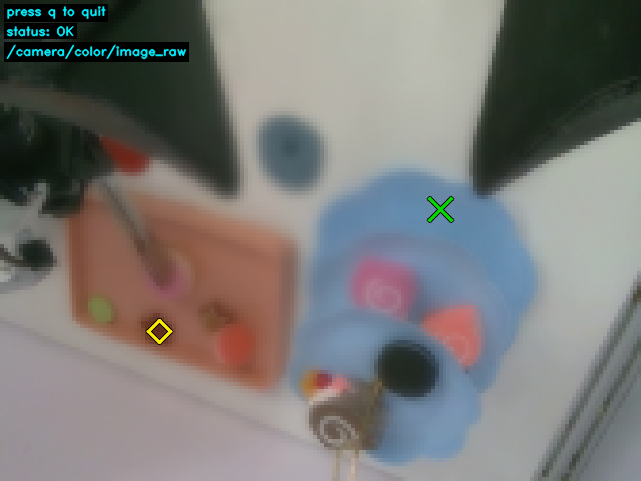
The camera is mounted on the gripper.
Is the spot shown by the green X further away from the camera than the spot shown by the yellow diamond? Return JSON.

{"answer": false}

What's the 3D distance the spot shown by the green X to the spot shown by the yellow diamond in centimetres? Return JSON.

{"answer_cm": 45.3}

